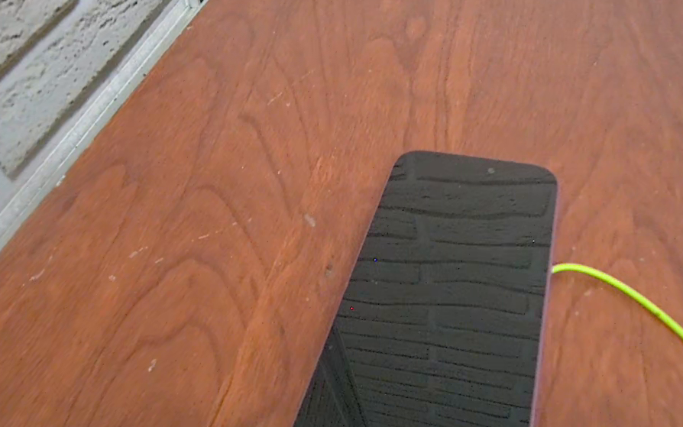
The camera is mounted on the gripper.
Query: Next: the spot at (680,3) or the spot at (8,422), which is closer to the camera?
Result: spot at (8,422)
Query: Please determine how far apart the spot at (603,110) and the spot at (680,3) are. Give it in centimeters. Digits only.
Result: 12.8
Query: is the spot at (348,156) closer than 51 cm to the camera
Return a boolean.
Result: True
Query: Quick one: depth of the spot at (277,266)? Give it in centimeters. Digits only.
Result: 21.5
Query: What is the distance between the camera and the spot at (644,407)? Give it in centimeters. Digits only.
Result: 16.6
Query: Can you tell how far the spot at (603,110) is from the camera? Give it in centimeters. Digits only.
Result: 26.4
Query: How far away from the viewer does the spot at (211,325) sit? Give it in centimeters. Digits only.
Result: 19.8
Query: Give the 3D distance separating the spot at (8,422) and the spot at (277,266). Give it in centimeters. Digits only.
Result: 11.0
